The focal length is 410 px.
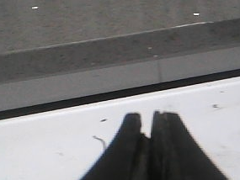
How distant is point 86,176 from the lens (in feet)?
0.289

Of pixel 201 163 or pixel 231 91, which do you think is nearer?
pixel 201 163

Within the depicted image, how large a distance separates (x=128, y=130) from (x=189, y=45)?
45.7 centimetres

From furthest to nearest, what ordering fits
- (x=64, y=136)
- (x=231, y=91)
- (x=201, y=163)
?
(x=231, y=91)
(x=64, y=136)
(x=201, y=163)

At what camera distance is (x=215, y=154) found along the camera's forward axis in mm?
460

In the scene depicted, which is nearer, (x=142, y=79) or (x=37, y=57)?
(x=37, y=57)

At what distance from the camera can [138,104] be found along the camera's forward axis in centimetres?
56.4

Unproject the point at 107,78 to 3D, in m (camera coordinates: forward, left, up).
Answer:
(0.574, 0.017, 0.016)

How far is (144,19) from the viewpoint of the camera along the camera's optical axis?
1.864ft

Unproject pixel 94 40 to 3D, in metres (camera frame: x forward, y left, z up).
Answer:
(0.532, 0.033, 0.063)

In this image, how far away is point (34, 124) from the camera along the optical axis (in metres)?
0.557

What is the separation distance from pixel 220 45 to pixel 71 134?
23.2cm

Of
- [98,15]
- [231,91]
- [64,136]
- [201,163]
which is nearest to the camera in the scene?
[201,163]

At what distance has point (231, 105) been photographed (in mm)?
533

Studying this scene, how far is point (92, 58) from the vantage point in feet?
1.794

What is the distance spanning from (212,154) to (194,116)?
73mm

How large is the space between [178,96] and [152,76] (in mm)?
47

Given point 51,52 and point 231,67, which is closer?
point 51,52

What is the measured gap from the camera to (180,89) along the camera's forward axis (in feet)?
1.902

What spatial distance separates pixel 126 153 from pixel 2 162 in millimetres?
431

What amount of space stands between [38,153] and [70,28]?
0.175 metres

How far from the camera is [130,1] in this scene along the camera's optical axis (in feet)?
2.091

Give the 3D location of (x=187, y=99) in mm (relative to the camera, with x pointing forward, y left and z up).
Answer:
(558, -91, -13)
